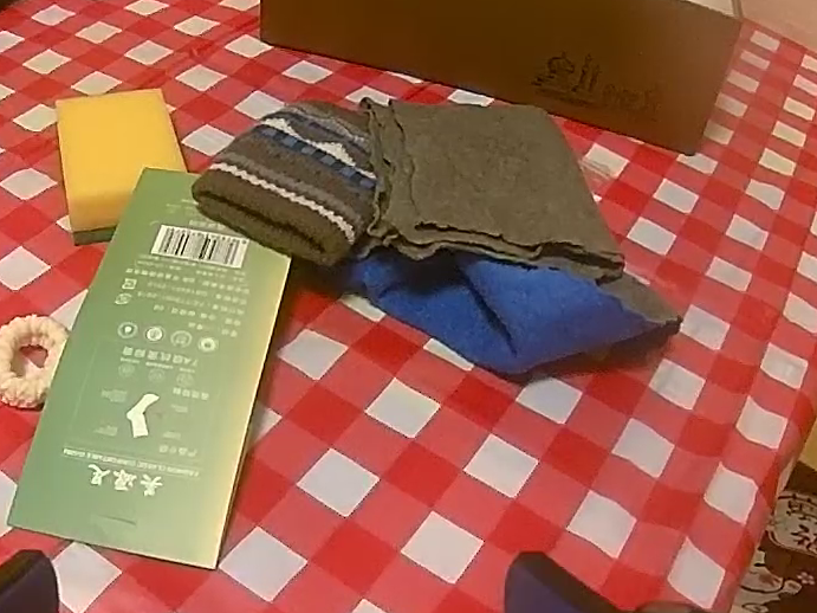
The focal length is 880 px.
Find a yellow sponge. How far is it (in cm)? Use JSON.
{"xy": [116, 157], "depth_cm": 49.3}
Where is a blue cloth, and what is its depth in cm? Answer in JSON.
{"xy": [495, 314], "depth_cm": 42.2}
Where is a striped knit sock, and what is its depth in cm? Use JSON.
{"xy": [285, 181], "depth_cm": 44.9}
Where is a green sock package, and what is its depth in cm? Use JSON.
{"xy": [151, 356], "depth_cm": 40.2}
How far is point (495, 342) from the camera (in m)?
0.433
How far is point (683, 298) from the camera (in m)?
0.479
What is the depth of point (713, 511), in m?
0.380
